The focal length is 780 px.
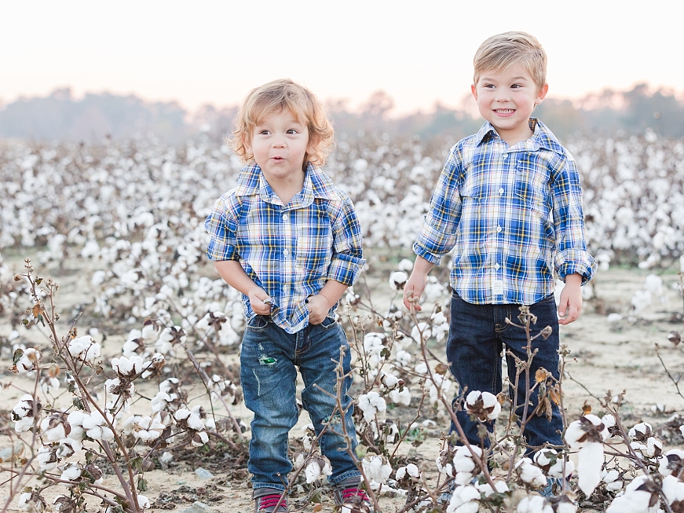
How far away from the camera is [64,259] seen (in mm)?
7815

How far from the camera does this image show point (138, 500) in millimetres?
2390

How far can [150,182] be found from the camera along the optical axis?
8875 millimetres

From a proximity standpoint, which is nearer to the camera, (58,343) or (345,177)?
(58,343)

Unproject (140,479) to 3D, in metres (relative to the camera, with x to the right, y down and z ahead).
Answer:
(-0.70, 0.78, 2.76)

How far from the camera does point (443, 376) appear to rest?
78.8 inches

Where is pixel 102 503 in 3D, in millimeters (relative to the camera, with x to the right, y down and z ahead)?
(-748, 772, 2461)

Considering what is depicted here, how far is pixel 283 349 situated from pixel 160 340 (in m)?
0.76

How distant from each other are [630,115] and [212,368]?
3173 centimetres

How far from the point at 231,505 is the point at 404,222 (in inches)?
180

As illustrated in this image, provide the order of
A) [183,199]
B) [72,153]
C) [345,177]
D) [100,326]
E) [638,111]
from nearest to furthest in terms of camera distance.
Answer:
1. [100,326]
2. [183,199]
3. [345,177]
4. [72,153]
5. [638,111]

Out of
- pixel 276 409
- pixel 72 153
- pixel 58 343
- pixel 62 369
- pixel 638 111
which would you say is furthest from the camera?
pixel 638 111

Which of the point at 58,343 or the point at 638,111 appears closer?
the point at 58,343

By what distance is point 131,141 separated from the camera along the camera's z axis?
13479 millimetres

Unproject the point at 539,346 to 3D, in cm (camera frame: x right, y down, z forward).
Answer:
(63, 29, 248)

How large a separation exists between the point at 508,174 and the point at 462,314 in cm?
47

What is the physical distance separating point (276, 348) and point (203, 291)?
7.32ft

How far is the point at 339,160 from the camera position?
1221 cm

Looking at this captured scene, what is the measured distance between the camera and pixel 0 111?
55.3m

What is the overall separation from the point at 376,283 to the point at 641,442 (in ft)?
15.4

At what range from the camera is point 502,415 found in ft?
12.1

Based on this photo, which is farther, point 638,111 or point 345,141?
point 638,111

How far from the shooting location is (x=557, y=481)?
2.39m
